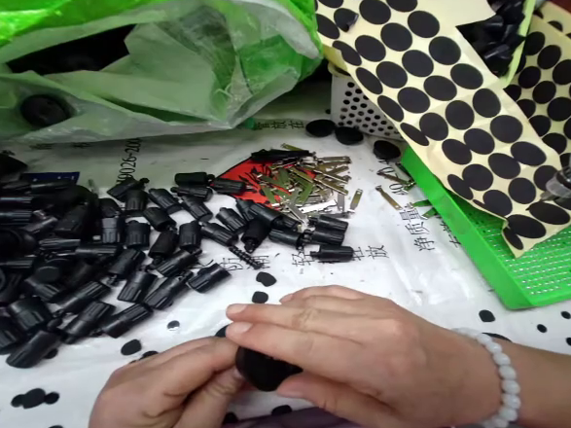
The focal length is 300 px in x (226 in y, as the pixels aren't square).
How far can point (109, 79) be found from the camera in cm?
31.3

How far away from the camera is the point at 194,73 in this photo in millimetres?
316

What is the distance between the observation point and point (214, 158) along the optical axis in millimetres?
365

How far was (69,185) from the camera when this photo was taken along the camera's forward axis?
1.060 feet

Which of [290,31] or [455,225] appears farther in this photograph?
[455,225]

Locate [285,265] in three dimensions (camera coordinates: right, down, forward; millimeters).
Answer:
(2, 62, 274)

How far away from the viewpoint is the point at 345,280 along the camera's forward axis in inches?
10.32

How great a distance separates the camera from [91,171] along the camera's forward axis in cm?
34.7

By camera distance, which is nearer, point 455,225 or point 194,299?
point 194,299

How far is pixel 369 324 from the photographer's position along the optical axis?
0.143 m

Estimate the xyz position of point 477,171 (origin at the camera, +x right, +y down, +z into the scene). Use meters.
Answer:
(0.201, -0.059, 0.295)

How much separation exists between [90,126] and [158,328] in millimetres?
248

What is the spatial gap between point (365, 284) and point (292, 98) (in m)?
0.365

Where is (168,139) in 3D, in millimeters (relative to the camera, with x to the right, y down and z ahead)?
(-136, -117, 382)

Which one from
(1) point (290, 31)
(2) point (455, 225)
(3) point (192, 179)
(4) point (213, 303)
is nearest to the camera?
(1) point (290, 31)

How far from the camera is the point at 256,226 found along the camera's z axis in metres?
0.283

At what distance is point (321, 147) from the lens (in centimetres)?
38.1

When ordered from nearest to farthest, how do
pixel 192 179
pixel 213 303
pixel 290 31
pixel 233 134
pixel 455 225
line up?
pixel 290 31 → pixel 213 303 → pixel 455 225 → pixel 192 179 → pixel 233 134

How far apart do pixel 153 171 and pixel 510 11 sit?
0.467 m

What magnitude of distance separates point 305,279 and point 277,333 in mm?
122

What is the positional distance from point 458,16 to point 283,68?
0.212 meters

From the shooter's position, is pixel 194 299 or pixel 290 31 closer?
pixel 290 31

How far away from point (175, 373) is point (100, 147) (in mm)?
331
